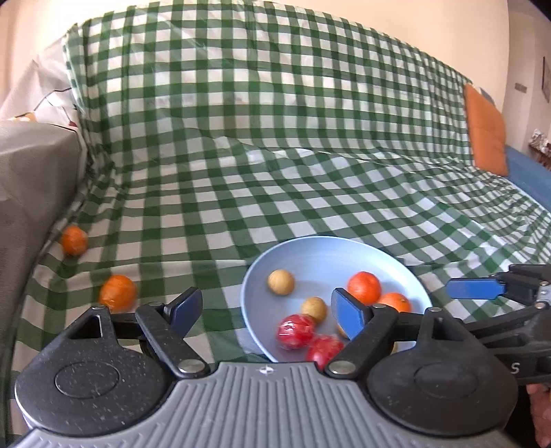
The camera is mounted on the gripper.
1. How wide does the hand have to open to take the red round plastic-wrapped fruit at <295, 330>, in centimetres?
3.0
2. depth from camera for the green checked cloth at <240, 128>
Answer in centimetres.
55.3
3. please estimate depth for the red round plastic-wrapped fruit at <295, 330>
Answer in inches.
7.7
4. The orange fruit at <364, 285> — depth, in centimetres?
23.9
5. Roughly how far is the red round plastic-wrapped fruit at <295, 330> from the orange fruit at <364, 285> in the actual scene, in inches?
3.5
